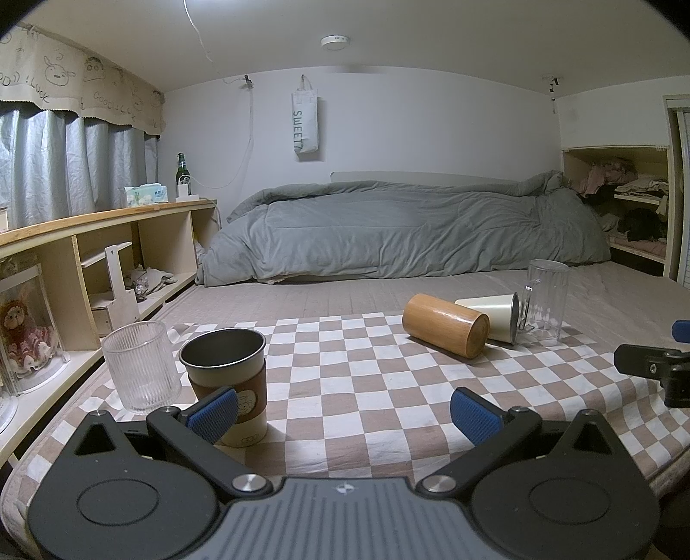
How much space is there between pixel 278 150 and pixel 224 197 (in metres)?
0.34

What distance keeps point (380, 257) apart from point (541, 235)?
762 millimetres

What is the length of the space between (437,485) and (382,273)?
3.714 feet

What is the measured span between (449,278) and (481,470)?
1.13 meters

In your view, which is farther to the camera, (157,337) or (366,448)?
(366,448)

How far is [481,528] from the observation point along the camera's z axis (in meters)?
0.04

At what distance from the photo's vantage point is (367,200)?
1.31 m

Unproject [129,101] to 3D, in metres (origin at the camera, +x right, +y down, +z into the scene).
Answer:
(-0.923, -0.913, 0.906)

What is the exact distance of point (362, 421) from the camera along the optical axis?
0.34 m

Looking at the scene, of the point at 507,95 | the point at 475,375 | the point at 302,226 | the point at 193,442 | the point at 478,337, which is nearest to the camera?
the point at 193,442

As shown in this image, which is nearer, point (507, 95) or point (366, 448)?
point (366, 448)

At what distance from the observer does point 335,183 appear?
1.38m

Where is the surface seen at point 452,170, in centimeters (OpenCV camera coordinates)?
(53.9, -74.1, 146.9)

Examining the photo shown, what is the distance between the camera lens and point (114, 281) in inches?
23.85

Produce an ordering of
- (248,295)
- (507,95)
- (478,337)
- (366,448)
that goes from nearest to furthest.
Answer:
(366,448)
(478,337)
(248,295)
(507,95)

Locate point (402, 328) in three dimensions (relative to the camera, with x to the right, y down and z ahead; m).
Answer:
(0.096, 0.024, 0.552)

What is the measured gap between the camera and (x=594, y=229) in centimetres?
118.9

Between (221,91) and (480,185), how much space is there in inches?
54.05

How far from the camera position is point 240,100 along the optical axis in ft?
4.09

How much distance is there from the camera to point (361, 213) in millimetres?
1243

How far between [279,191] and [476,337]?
3.838 feet

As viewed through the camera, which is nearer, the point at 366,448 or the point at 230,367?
the point at 230,367

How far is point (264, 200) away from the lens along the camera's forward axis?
131.9cm
